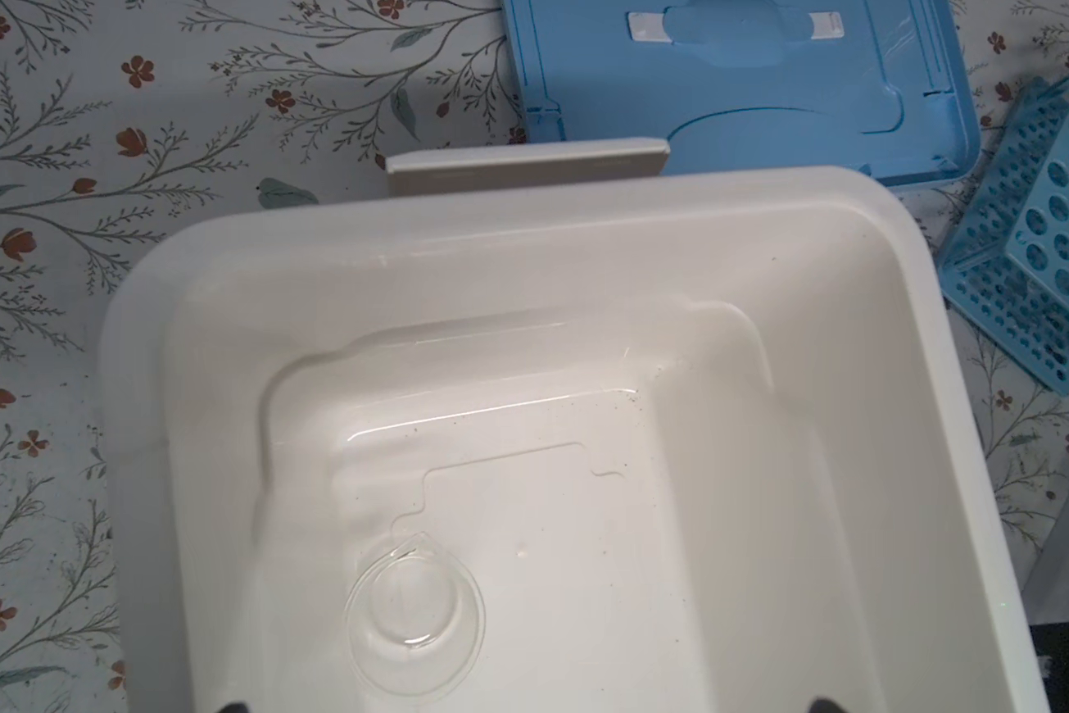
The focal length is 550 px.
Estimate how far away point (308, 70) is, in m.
0.323
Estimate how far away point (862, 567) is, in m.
0.208
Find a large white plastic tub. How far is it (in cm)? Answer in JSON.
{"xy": [931, 371], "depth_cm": 17.2}
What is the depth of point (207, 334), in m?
0.146
